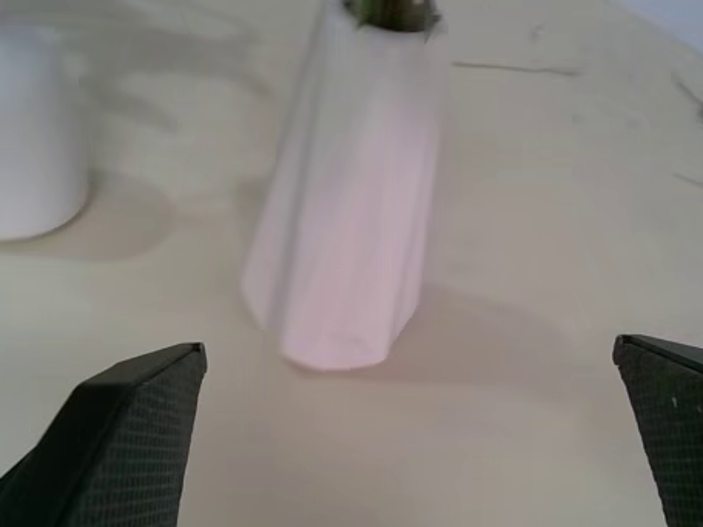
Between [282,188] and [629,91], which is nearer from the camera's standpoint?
[282,188]

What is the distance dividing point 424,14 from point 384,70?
0.022 m

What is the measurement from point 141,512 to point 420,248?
0.182m

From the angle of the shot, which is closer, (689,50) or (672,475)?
(672,475)

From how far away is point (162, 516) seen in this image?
0.265ft

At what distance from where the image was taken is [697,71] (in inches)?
23.29

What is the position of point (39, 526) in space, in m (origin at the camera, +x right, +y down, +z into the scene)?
(-0.030, 0.025, 0.057)

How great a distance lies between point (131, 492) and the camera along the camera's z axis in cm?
7.1

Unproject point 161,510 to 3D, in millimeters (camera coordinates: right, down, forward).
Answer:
(-26, 33, 80)

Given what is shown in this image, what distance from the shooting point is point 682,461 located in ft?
0.262

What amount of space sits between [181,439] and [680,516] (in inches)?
2.83

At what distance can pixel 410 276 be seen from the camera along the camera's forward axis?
0.247 meters

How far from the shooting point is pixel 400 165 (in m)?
0.217

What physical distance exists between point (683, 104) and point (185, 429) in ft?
1.826

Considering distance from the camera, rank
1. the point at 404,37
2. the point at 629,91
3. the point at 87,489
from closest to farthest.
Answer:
the point at 87,489, the point at 404,37, the point at 629,91

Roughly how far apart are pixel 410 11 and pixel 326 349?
135 mm

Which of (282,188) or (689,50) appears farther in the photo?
(689,50)

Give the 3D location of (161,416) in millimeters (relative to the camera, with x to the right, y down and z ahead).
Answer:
(-26, 21, 82)

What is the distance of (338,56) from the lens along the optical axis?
0.657 feet

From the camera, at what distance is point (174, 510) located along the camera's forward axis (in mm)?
87

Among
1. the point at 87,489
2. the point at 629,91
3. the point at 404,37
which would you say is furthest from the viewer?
the point at 629,91

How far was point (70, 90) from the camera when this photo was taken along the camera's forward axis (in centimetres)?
27.2

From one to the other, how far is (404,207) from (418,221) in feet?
0.038
